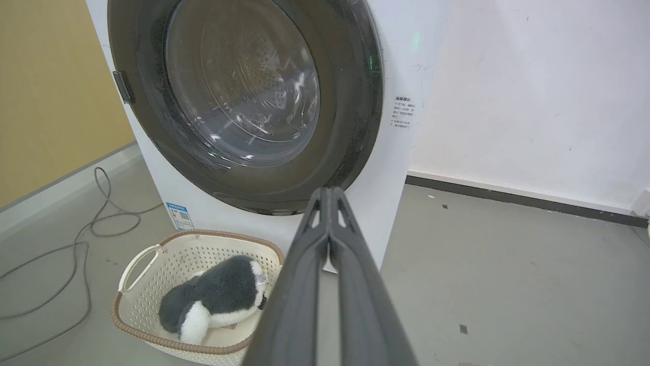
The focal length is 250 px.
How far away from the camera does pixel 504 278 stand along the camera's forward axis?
0.691 meters

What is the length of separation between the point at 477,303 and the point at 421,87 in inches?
23.20

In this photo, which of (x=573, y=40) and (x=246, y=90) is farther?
(x=573, y=40)

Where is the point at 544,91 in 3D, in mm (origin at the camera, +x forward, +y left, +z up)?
(731, -672, 274)

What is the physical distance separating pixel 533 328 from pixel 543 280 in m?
0.177

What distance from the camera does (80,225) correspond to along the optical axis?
2.632 feet

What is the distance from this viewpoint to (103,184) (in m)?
1.004

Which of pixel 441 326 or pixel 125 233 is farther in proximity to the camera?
pixel 125 233

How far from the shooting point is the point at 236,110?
50.2 cm

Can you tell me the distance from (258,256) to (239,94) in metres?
0.359

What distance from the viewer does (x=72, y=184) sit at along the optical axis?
3.069 ft

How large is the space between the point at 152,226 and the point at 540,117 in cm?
131.5

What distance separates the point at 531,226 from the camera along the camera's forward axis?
2.831 ft

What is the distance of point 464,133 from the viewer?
85.9 centimetres

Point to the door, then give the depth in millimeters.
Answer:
(244, 86), 472 millimeters

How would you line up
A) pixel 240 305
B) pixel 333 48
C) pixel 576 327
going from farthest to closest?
pixel 576 327
pixel 240 305
pixel 333 48

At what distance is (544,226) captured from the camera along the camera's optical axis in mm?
860

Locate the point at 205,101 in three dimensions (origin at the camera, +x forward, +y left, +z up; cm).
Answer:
(49.9, 24.0, 16.2)
